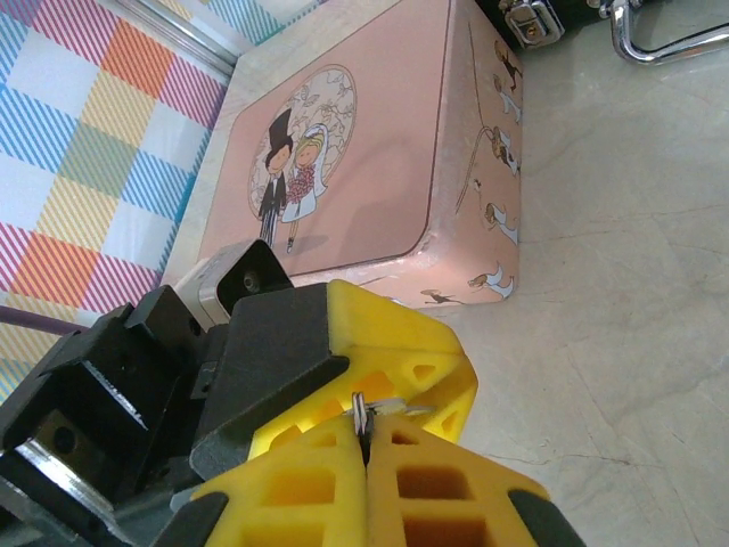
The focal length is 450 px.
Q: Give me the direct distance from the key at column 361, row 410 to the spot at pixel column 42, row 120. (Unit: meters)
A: 0.729 meters.
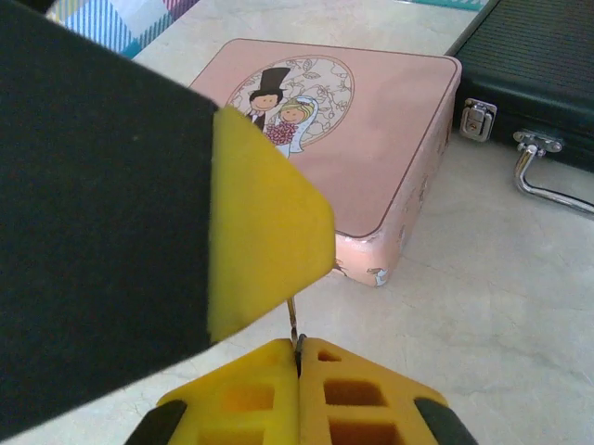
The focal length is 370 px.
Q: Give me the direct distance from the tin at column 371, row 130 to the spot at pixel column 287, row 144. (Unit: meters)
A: 0.065 meters.
